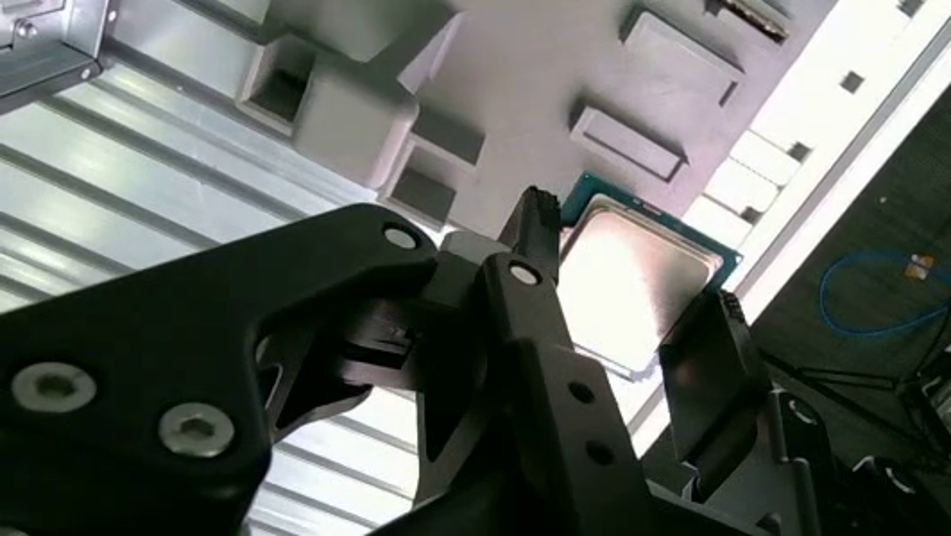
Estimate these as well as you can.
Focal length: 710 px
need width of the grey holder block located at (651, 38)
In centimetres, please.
1.8 cm
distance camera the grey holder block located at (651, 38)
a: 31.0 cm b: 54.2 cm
a: 31.0 cm
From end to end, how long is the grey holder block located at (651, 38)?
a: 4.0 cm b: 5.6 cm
b: 5.6 cm
